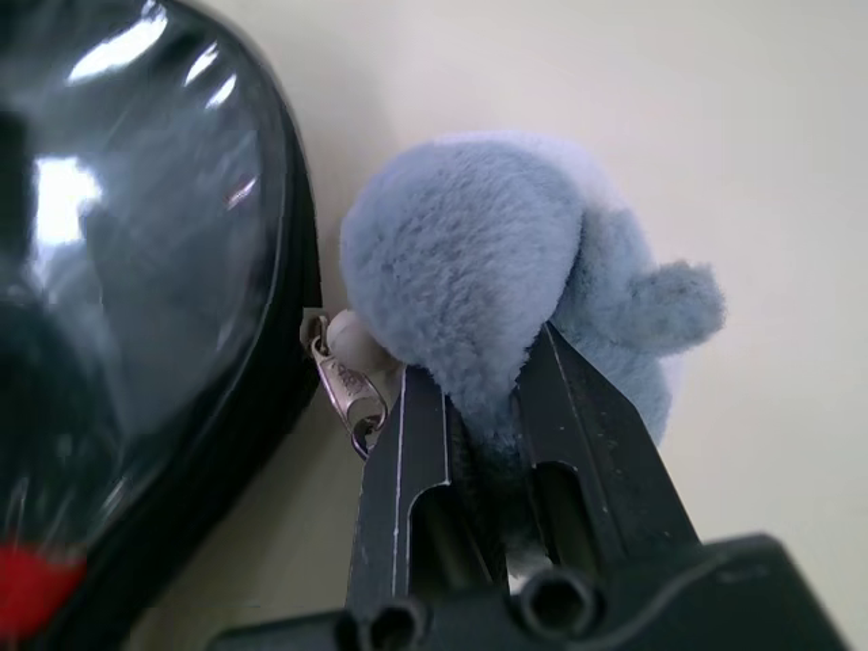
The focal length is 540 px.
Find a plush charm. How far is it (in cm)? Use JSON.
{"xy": [487, 258], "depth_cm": 7.4}
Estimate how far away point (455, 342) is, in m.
0.073
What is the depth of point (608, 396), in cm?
6.8
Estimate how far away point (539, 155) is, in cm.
8.6
